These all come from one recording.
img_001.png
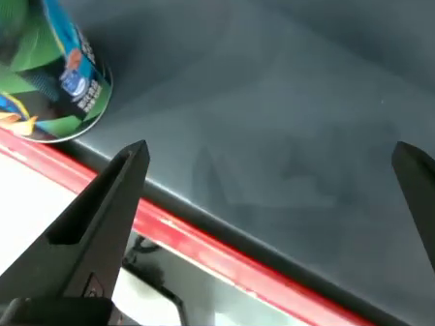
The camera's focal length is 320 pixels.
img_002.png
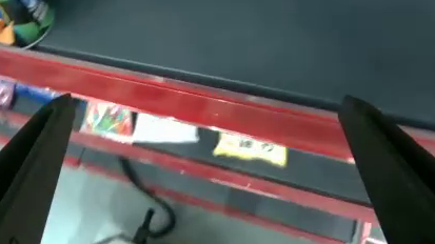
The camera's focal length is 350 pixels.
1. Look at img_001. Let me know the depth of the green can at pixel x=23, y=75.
12.8 cm
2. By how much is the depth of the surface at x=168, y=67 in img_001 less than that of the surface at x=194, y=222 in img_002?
92.6 cm
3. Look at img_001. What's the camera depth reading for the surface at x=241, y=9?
19.8 cm
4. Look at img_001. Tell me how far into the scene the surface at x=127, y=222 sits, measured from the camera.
10.4 cm
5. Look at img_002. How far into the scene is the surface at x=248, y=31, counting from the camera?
27.1 cm
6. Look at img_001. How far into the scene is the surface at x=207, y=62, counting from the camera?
19.0 cm
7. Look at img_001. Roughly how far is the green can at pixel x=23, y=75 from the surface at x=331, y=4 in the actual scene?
17.9 cm
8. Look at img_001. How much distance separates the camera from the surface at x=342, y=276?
16.3 cm
